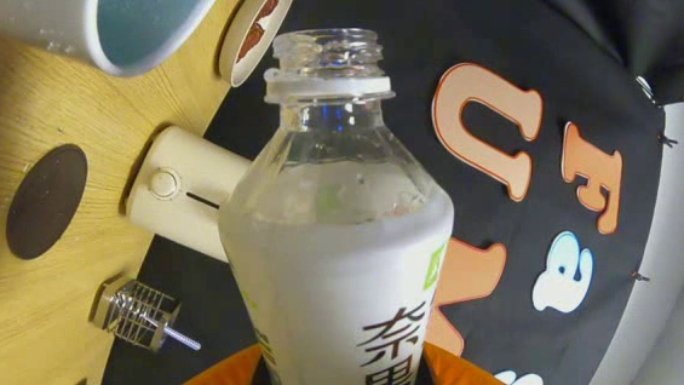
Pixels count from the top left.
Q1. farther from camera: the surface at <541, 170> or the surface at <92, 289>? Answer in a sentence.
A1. Out of the surface at <541, 170> and the surface at <92, 289>, the one further from the camera is the surface at <541, 170>.

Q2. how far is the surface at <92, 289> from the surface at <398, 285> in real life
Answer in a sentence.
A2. The Euclidean distance from the surface at <398, 285> to the surface at <92, 289> measures 41.7 cm.

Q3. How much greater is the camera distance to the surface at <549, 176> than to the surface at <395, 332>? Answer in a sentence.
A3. Relative to the camera, the surface at <549, 176> is deeper than the surface at <395, 332> by 79.8 cm.

